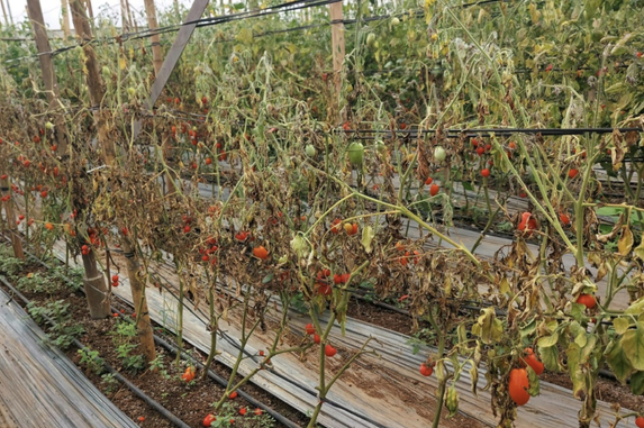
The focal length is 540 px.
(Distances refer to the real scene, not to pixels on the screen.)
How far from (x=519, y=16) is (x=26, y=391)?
3503mm

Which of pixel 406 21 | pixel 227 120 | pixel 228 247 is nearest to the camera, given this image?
pixel 228 247

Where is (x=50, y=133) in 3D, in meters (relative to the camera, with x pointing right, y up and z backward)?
(-1.33, 0.40, -2.62)

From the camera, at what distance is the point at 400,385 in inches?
84.8

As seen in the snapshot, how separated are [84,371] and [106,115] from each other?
1.14m

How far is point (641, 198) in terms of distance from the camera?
348cm

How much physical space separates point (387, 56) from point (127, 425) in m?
3.25

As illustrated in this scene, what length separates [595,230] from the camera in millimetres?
1467

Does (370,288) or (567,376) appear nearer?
(567,376)

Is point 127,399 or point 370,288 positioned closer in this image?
point 127,399

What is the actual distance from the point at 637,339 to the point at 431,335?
157 cm

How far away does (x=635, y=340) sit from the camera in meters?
0.86

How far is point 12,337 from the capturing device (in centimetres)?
265

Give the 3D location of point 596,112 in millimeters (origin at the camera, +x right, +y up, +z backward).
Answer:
(553, 204, -1107)

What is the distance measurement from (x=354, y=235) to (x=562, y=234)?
671mm

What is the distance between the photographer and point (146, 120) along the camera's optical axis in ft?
7.24

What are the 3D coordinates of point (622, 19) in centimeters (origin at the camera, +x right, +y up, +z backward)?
(121, 78, -222)

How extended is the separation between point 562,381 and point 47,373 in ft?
7.01

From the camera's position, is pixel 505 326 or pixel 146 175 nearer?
pixel 505 326

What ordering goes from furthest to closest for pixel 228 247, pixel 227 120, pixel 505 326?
pixel 227 120 > pixel 228 247 > pixel 505 326

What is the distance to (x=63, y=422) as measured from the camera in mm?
2028

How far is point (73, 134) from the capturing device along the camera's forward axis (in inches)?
90.8

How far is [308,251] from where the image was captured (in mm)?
1402
